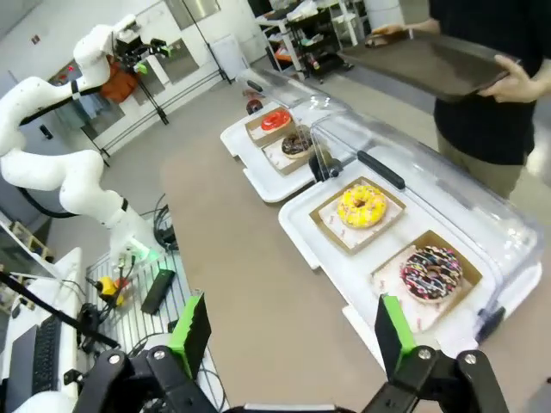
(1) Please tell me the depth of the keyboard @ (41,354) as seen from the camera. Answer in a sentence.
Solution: It's roughly 0.79m from the lens.
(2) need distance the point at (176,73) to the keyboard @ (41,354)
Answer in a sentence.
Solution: They're about 3.92m apart.
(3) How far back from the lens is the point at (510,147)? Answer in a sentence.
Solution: I'd say 0.60m.
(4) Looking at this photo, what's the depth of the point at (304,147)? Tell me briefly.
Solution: Estimated at 0.78m.
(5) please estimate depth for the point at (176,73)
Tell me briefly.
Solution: Close to 3.83m.
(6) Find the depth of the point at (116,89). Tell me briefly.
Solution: Depth: 3.47m.
